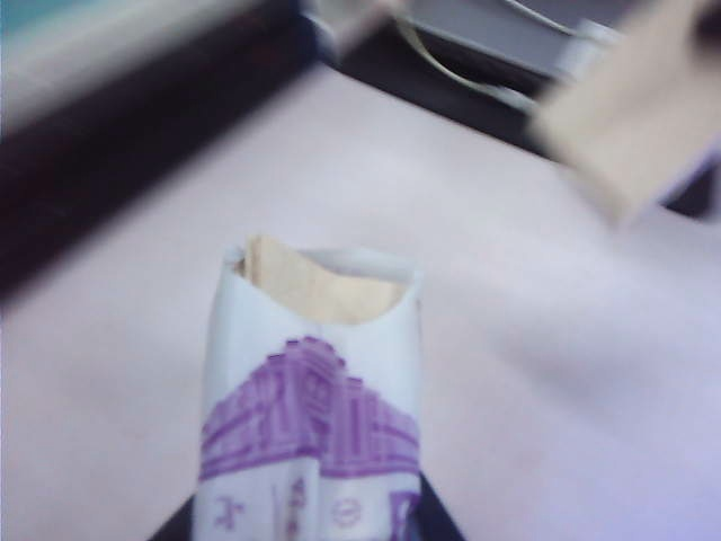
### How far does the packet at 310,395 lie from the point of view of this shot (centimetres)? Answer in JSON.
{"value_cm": 9.0}

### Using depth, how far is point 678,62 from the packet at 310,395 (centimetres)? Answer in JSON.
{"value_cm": 15.8}

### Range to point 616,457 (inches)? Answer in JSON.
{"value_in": 8.1}

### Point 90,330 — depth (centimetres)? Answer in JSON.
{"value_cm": 21.4}

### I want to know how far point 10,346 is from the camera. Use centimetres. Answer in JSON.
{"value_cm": 20.6}

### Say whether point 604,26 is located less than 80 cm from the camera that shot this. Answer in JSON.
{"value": true}

